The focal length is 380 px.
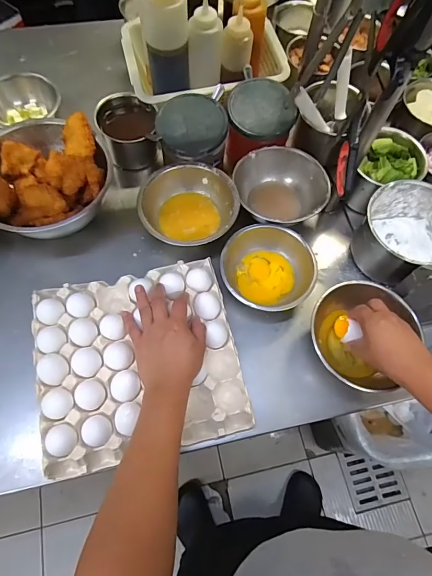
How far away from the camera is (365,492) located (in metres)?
1.329

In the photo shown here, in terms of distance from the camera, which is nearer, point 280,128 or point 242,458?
point 280,128

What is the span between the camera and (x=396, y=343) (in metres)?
0.504

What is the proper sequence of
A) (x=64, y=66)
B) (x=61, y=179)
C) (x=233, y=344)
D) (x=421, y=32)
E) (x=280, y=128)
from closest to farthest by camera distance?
(x=421, y=32) → (x=233, y=344) → (x=61, y=179) → (x=280, y=128) → (x=64, y=66)

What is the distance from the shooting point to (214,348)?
1.907 ft

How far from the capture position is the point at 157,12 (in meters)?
0.630

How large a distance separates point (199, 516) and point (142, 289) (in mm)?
992

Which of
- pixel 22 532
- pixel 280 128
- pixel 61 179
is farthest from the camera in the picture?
pixel 22 532

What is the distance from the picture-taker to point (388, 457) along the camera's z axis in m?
0.886

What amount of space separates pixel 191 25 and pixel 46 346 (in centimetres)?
60.5

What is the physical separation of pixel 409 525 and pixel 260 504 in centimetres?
51.8

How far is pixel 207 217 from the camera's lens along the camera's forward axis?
2.285 feet

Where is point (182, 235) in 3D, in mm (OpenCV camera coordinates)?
(-61, -94, 675)

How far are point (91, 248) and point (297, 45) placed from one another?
0.614 meters

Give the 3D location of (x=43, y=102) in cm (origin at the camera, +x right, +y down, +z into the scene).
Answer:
(-36.3, -39.1, 79.0)

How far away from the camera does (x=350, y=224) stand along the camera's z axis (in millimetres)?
727

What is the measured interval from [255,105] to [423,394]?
563 millimetres

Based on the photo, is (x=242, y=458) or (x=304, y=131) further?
(x=242, y=458)

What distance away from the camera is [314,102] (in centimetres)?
69.2

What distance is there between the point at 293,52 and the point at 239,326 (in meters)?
0.612

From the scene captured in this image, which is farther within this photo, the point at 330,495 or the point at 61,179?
the point at 330,495

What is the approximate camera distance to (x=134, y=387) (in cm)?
53.9

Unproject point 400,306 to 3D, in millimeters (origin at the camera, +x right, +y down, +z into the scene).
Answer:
(292, 29, 593)
